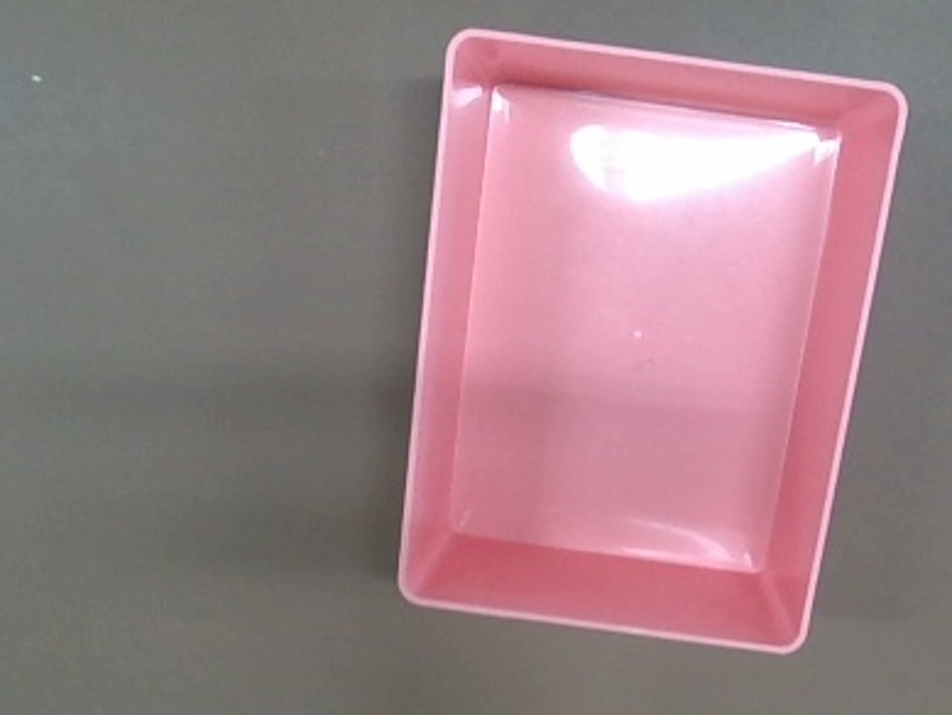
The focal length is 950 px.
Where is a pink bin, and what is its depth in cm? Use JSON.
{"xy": [431, 326], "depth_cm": 53.6}
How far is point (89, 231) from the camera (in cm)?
61.5
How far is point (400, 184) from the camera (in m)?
0.601
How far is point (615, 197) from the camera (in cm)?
59.8
